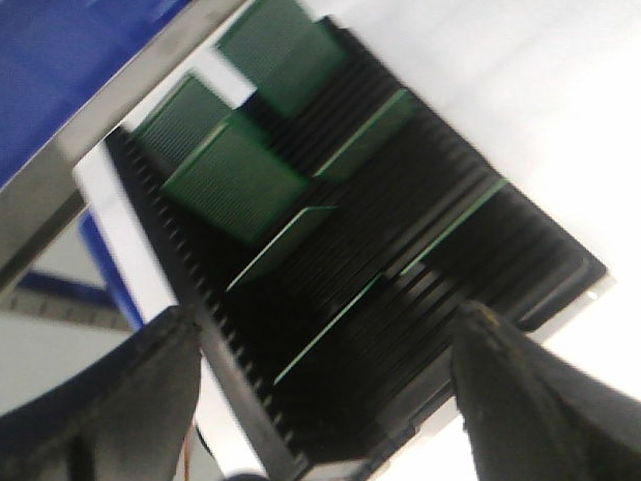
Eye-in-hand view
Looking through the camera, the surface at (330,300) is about 0.321 m away.
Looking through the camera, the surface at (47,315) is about 0.797 m away.
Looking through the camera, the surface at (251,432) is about 0.244 m away.
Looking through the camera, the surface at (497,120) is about 0.335 m away.
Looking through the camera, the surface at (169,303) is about 0.399 m away.
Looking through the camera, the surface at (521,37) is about 0.345 m away.
